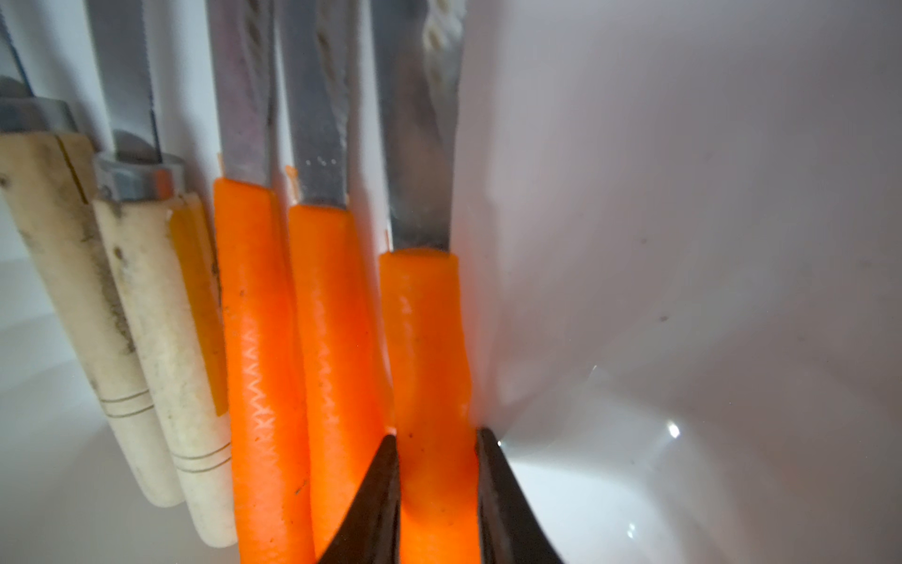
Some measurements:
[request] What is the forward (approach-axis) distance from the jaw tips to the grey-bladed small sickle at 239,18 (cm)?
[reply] 1.6 centimeters
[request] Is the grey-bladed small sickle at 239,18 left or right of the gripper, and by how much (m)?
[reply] Left 0.041 meters
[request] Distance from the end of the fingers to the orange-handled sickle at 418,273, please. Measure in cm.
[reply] 5.6 centimeters
